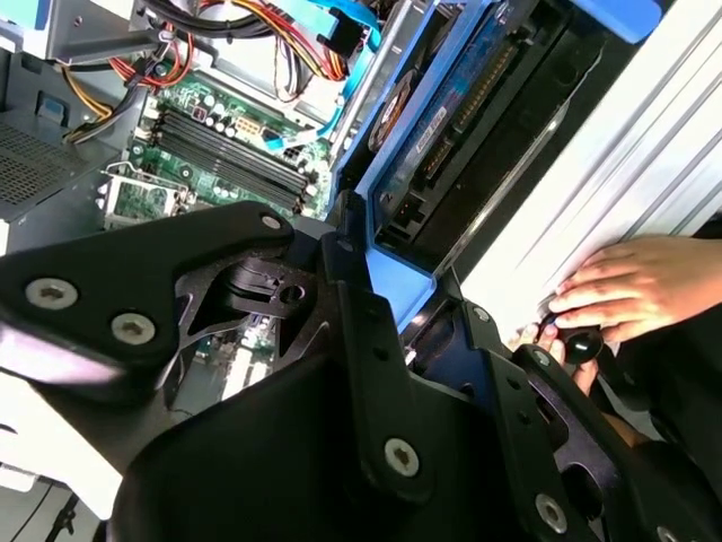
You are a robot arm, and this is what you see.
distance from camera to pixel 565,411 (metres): 0.105
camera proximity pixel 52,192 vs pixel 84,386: pixel 84,386
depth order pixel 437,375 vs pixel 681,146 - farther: pixel 681,146
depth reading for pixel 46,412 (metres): 0.062
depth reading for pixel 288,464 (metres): 0.064
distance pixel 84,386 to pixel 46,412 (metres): 0.006
